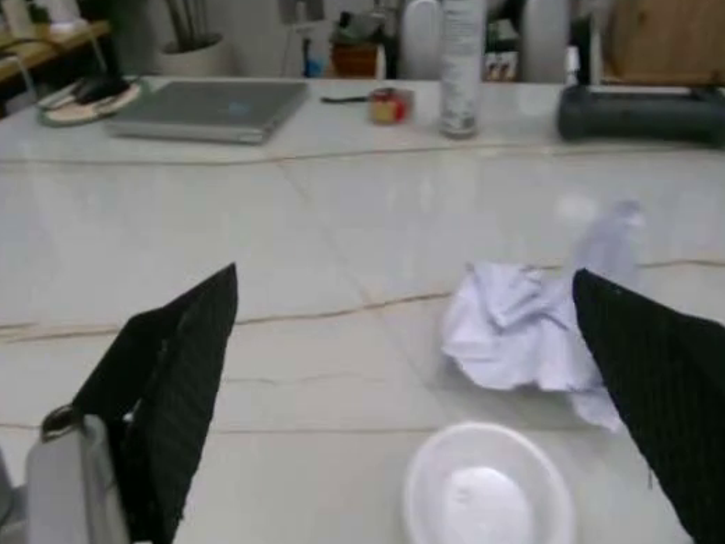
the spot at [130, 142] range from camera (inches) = 29.2
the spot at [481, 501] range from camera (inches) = 10.7
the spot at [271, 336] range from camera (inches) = 15.6
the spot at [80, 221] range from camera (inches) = 22.5
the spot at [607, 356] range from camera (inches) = 4.4
